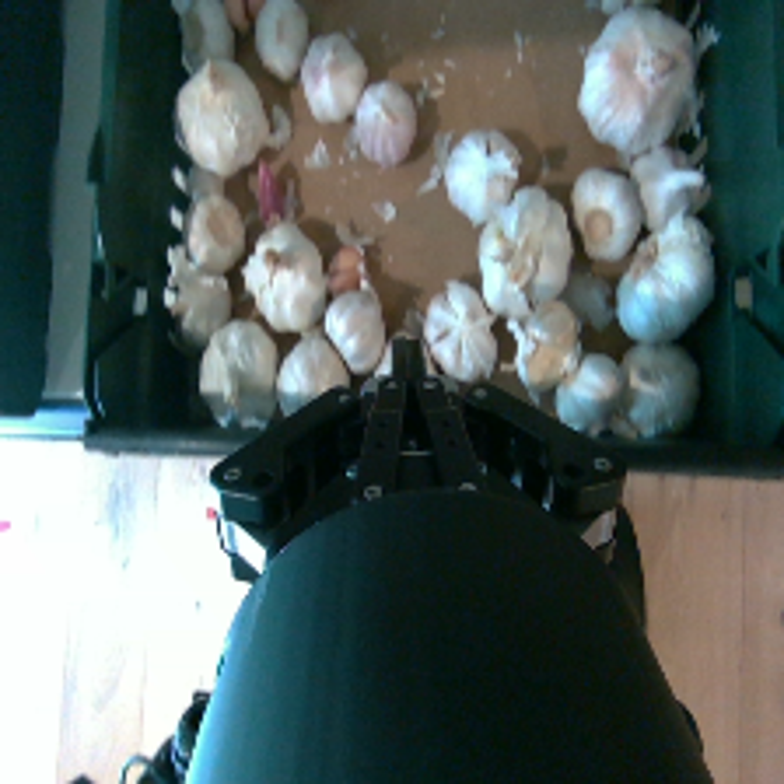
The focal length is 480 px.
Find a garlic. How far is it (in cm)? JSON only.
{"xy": [463, 327], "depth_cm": 27.6}
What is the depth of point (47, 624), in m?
0.90
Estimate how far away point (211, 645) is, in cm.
83.6
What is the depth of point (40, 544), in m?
0.91
